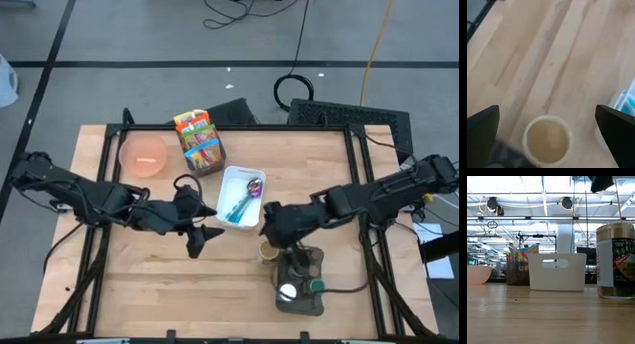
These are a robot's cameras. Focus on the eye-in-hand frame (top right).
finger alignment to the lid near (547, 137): Right by 0.007 meters, then down by 0.069 meters.
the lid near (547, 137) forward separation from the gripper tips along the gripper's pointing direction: 0.054 meters.
